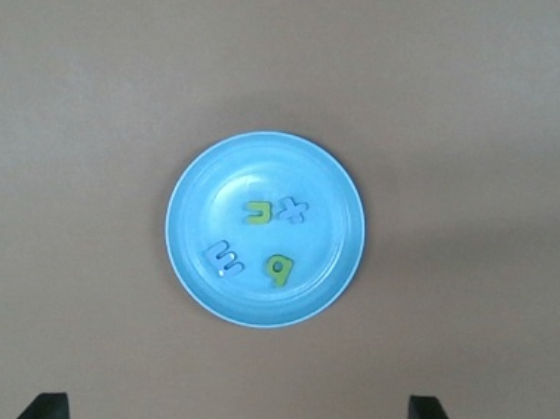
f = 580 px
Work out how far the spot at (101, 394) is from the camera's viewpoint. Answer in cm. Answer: 62.2
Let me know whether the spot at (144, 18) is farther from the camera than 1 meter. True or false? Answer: false
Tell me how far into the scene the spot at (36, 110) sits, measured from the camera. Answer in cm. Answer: 58.4
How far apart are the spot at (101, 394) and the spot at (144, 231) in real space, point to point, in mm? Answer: 188
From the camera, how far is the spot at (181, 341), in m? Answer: 0.616
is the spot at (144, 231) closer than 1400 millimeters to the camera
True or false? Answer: true
